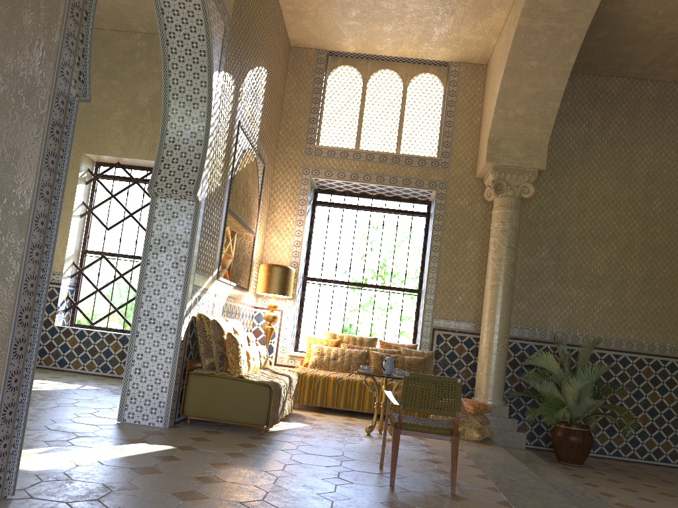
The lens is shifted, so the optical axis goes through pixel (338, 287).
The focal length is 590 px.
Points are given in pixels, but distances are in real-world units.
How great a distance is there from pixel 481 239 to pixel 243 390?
6930 millimetres

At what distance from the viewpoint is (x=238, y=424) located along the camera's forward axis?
27.0ft

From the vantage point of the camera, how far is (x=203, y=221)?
27.6 ft

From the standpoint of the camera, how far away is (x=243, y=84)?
977 cm

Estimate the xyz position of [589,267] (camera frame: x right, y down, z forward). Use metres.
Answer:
(5.43, -0.42, 12.69)

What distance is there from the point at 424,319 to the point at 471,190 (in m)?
3.07

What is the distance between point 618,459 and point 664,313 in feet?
10.6

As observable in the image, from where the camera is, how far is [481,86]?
43.2ft

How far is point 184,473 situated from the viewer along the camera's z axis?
569cm

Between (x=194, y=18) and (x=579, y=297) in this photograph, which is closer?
(x=194, y=18)

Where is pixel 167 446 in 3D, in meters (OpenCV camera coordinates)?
(-1.98, 1.84, 6.78)

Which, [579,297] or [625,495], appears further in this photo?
[579,297]

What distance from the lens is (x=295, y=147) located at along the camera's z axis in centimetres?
1326

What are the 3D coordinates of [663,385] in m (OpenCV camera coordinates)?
(6.85, 2.10, 12.39)

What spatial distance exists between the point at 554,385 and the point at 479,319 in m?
2.07

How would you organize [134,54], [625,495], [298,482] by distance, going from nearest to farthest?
[298,482] → [625,495] → [134,54]

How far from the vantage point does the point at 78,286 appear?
13822 mm

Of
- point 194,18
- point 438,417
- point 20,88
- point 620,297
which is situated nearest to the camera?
point 20,88

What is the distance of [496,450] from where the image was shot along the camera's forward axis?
9435 millimetres

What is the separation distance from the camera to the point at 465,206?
42.5ft

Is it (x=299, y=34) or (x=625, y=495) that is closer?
(x=625, y=495)

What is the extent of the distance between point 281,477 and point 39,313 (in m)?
2.85

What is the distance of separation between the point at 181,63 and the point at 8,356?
203 inches
